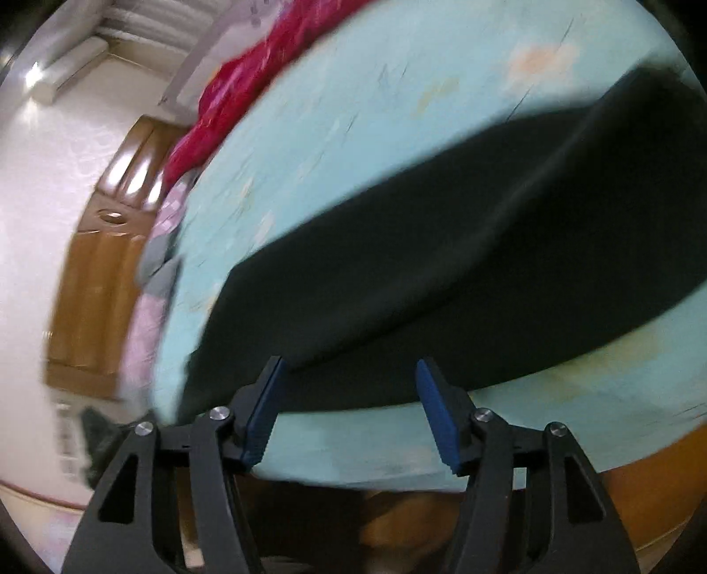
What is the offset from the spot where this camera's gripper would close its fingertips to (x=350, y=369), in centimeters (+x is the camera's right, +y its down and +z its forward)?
(-0.1, 2.3, 7.0)

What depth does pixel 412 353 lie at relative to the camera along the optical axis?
0.173m

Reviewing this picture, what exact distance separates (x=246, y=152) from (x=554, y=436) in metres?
0.752

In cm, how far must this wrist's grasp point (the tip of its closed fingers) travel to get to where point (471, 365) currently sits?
7.5

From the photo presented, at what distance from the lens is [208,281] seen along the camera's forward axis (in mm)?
522

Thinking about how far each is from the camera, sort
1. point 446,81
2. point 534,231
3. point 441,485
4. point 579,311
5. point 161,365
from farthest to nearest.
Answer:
point 161,365
point 446,81
point 441,485
point 534,231
point 579,311

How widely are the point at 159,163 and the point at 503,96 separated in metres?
1.892

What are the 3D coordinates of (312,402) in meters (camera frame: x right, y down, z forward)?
(-0.034, 0.100, 0.225)

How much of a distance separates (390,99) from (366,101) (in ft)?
0.160

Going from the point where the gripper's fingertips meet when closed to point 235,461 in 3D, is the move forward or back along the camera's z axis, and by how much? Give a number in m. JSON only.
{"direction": "back", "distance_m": 0.065}

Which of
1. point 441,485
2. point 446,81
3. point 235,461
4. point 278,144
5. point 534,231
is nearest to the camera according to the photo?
point 235,461

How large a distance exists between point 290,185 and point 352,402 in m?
0.316

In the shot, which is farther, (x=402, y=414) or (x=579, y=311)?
(x=402, y=414)

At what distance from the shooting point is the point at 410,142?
231 mm

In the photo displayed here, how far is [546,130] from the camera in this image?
131 mm

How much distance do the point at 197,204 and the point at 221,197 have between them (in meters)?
0.296

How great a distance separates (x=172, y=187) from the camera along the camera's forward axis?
1.142 m

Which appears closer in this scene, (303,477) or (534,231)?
(534,231)

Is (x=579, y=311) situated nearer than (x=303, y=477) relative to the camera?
Yes

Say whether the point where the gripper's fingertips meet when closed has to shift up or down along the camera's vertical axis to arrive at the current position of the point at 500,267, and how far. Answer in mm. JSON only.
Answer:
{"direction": "up", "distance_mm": 50}

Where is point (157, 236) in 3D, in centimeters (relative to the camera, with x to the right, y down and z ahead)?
(-80.4, -22.7, 90.8)

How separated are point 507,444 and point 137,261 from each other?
4.960ft

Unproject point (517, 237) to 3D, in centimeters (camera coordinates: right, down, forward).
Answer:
(9.9, -3.1, 13.7)

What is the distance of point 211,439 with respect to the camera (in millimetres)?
66

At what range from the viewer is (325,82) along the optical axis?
428mm

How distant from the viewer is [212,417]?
76mm

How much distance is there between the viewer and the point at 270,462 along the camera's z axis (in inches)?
10.81
